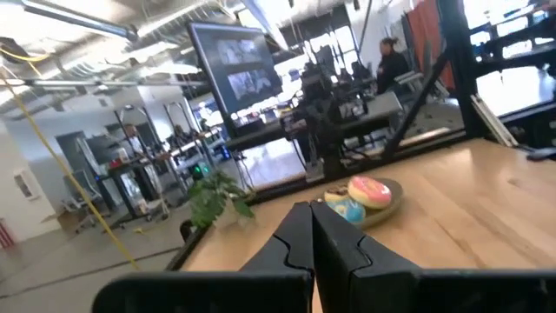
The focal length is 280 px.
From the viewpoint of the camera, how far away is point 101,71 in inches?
173.46

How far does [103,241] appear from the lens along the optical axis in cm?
357.9

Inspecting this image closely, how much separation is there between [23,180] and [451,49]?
5.810 metres

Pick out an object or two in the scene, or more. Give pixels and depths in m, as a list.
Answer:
- pink donut (369, 191): 0.512 m

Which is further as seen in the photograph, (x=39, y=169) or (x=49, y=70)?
(x=39, y=169)

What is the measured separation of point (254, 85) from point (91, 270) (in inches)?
103.24

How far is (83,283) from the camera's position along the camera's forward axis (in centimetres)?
251.3

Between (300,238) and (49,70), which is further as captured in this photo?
(49,70)

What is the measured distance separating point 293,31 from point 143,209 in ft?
10.982

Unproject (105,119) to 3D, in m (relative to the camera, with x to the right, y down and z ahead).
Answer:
(-2.867, -0.657, 4.582)

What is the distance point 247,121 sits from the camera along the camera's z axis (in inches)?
50.49

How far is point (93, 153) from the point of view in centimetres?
414.6

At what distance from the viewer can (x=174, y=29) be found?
405.1 centimetres

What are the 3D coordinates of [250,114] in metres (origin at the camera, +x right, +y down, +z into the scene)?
(-0.141, -0.215, 1.341)

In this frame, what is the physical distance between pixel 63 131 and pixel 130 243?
2528 millimetres

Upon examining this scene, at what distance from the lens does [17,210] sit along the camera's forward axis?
4.390 m

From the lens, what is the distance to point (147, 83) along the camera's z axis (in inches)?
185.02

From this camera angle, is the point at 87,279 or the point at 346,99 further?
the point at 87,279
